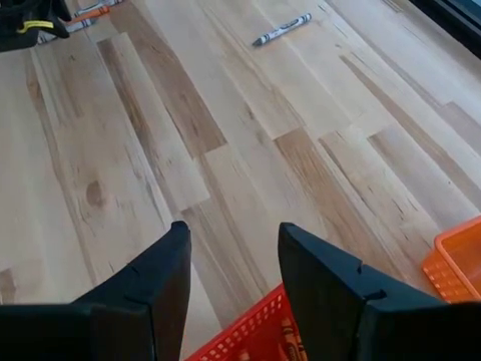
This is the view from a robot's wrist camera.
The grey crayon at (301, 20), left of the hand or right of it?
=> right
What distance is the orange basket at (473, 266) from the robot's fingertips (inches)? Just the number.
=> 11.3
With 6 inches more along my pointing direction, would I still be short of the grey crayon at (301, 20)?
=> Yes.
